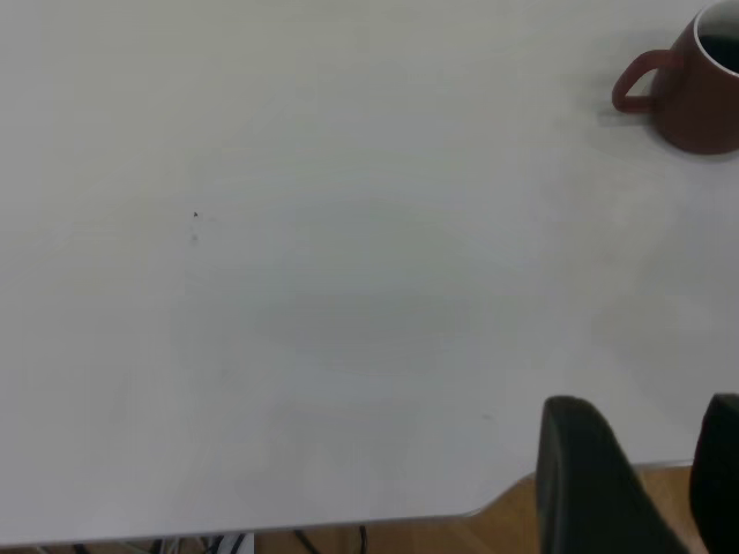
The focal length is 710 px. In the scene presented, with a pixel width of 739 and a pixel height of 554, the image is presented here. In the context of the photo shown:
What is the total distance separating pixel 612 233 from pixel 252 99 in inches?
12.09

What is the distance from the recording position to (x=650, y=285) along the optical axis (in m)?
0.518

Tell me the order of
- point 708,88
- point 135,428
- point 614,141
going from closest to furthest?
point 135,428, point 708,88, point 614,141

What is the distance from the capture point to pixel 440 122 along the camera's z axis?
57.9cm

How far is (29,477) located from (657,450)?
0.404 metres

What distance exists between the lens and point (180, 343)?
1.619 feet

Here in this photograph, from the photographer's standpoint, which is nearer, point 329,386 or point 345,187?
point 329,386

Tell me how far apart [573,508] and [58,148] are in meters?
0.566

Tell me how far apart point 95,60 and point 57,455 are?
1.090ft

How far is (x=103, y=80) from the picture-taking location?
1.943ft

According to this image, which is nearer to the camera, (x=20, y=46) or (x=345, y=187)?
(x=345, y=187)

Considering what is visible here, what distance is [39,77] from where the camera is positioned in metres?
0.592

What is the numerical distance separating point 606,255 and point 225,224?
0.939 feet

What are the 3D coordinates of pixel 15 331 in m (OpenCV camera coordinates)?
(-0.251, 0.032, 0.496)

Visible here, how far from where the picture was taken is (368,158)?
1.846 feet

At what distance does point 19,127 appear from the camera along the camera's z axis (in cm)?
57.0

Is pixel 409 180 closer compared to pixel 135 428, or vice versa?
pixel 135 428

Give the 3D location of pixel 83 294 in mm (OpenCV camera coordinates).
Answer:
(-209, 7, 508)

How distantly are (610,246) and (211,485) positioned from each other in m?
0.330

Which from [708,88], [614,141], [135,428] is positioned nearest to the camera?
[135,428]

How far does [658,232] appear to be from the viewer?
1.764 ft

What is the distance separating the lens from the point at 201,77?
595 mm

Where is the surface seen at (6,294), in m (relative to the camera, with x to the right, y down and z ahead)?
(-0.263, 0.007, 0.508)
